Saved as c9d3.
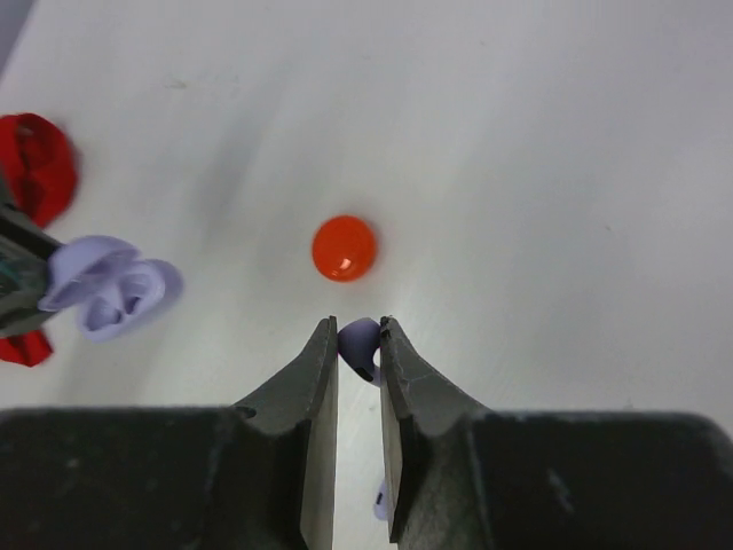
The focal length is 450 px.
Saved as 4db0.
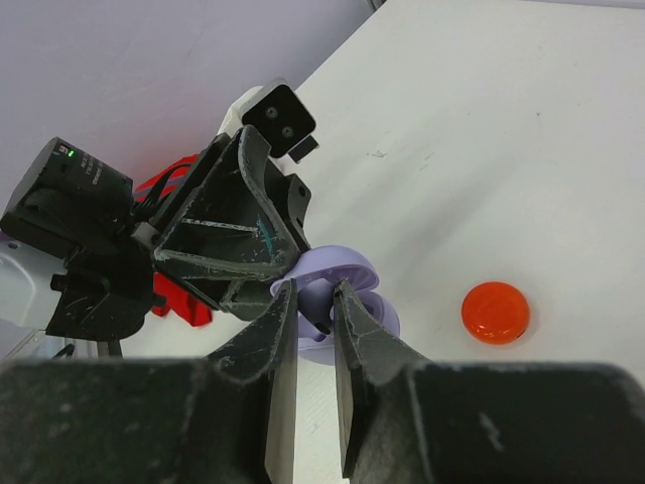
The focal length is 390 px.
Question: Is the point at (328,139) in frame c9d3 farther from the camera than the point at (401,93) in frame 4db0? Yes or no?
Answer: No.

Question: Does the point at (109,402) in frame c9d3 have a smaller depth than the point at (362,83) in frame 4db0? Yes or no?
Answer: Yes.

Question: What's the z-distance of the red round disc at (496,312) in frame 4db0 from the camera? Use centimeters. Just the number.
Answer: 29.6

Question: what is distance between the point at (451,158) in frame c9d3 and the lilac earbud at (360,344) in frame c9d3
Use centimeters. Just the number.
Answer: 21.6

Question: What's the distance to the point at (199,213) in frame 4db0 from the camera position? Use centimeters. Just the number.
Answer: 20.7

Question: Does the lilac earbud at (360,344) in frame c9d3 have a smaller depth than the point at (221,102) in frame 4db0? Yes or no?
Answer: Yes.

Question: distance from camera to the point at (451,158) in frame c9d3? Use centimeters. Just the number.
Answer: 31.9

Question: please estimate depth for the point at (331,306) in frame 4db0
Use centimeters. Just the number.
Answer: 14.9

